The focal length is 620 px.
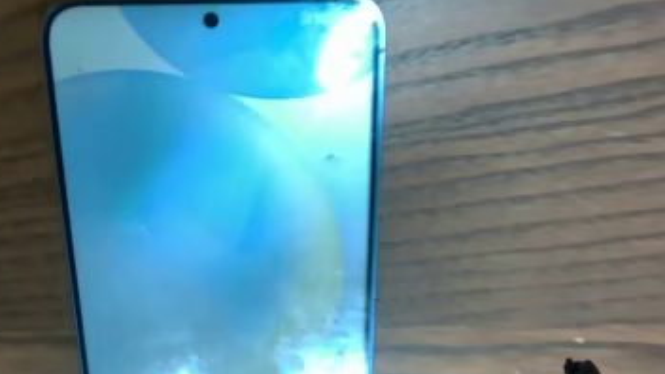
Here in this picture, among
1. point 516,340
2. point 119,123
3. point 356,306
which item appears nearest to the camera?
point 119,123

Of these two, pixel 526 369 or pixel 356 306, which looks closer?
pixel 356 306

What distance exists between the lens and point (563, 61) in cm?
15.3

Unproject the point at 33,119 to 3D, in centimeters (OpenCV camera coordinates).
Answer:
(-7.2, -1.6, 14.1)

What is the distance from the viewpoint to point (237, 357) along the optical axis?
0.154 m

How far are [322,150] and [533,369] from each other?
0.093 m

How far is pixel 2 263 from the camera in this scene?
0.151 meters

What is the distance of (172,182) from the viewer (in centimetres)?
13.8

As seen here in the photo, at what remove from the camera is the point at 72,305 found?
0.485 ft

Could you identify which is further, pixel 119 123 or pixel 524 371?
pixel 524 371

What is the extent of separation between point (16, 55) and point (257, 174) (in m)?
0.063

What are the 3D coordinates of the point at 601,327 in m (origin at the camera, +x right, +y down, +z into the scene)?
(0.074, 0.039, 0.177)

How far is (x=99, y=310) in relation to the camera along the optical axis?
5.78 inches

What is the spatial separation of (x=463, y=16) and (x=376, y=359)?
9.3 centimetres

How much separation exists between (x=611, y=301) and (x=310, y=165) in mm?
95

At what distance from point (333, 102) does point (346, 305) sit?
50 millimetres

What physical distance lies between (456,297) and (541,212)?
0.031 metres

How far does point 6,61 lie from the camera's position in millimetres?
137

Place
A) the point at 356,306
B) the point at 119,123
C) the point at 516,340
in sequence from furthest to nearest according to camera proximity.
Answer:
1. the point at 516,340
2. the point at 356,306
3. the point at 119,123

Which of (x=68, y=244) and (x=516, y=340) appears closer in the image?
(x=68, y=244)

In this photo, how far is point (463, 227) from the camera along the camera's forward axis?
163 millimetres

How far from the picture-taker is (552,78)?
0.154 m

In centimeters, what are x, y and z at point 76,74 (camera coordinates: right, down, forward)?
(-5.6, -2.5, 13.0)
